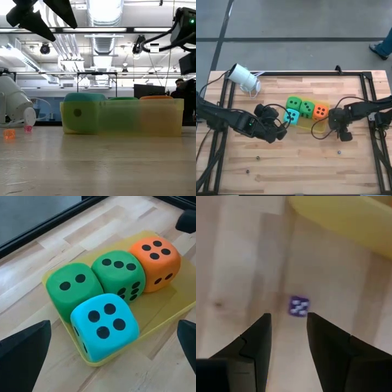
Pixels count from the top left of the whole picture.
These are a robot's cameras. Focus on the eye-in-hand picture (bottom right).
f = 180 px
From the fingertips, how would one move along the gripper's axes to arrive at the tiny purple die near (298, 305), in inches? right: 0.2 inches, then up: 0.1 inches, then forward: 0.9 inches
